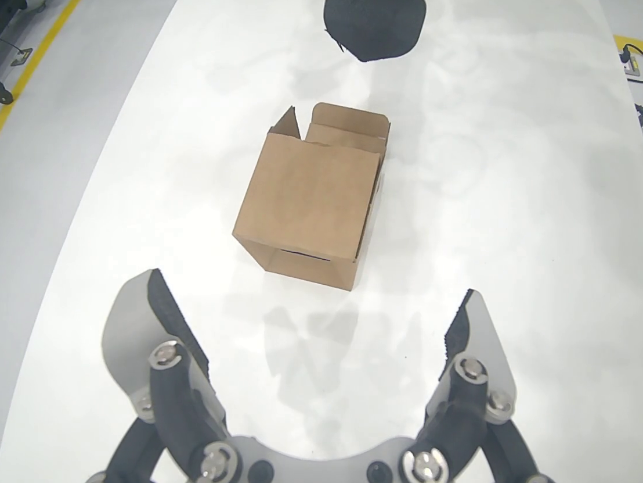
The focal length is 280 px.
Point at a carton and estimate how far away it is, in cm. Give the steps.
Location: (306, 209)
Edge pixels: (252, 175), (372, 204)
Apparent size = √((372 − 252)² + (204 − 175)²) = 123 px
Physical size ≈ 8.4 cm
Depth = focal length × physical size ÷ apparent size = 280 × 8.4 ÷ 123 = 19.1 cm
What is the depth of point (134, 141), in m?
0.300
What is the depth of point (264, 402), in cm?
22.4
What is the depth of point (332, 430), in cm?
21.7
